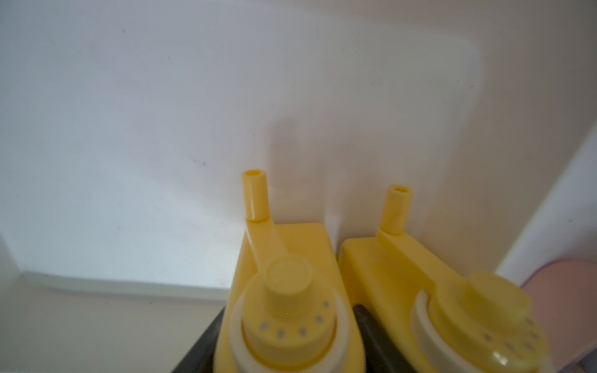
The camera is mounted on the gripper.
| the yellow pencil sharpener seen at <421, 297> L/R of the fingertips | right |
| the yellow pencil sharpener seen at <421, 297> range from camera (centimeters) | 7 |
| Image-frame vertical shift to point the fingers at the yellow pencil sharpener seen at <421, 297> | up |
